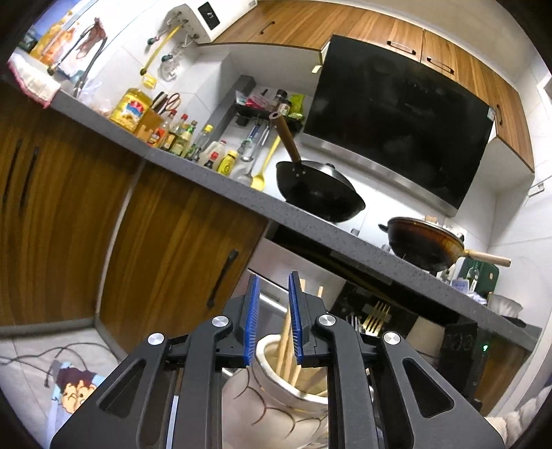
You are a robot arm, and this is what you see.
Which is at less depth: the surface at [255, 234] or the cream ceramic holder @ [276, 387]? the cream ceramic holder @ [276, 387]
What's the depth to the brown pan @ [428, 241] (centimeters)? 52.7 centimeters
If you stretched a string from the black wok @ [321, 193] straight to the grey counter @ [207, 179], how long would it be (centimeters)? 34.9 centimeters
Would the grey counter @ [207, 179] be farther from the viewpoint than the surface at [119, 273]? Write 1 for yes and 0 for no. 0
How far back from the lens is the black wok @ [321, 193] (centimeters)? 64.8 centimeters
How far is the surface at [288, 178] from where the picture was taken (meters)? 0.677 meters
